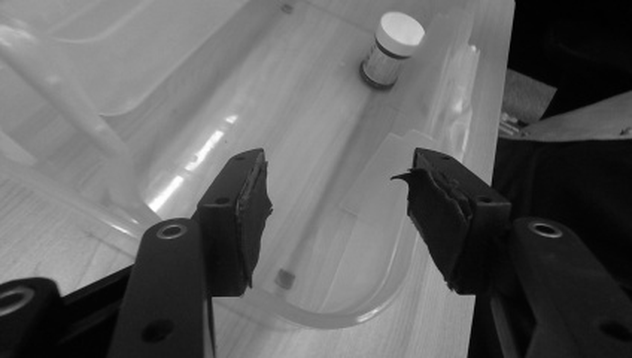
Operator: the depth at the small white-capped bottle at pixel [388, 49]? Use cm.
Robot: 27.0 cm.
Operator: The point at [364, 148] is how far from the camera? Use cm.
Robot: 27.2 cm.
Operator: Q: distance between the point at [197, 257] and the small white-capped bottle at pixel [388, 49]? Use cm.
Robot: 25.5 cm.
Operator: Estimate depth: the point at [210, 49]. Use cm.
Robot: 28.8 cm.
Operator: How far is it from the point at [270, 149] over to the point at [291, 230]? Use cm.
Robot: 6.7 cm.
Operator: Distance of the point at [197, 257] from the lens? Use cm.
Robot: 6.5 cm.
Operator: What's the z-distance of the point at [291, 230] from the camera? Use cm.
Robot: 22.3 cm.
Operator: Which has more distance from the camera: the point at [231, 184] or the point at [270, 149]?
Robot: The point at [270, 149].
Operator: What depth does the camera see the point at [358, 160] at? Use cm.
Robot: 26.4 cm.
